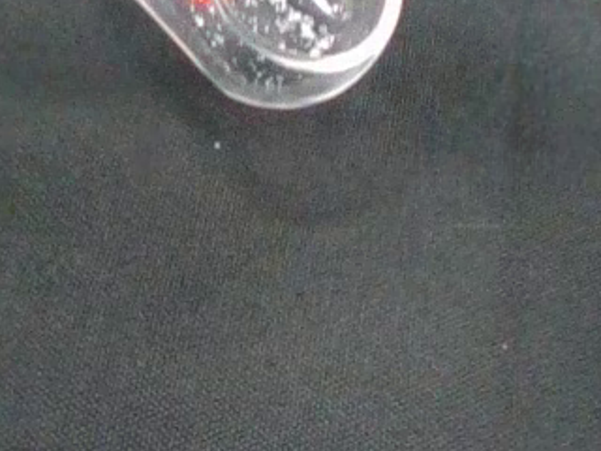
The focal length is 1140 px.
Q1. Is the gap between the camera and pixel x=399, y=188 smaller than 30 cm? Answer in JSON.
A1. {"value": true}

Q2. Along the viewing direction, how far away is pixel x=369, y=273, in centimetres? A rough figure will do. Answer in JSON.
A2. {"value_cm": 17}

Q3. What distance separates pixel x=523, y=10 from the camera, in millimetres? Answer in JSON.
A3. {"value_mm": 207}

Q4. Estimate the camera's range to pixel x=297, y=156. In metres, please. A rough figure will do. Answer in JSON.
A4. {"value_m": 0.18}

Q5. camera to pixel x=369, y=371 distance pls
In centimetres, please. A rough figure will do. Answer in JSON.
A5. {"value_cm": 16}

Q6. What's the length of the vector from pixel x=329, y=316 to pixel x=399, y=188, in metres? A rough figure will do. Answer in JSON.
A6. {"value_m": 0.03}

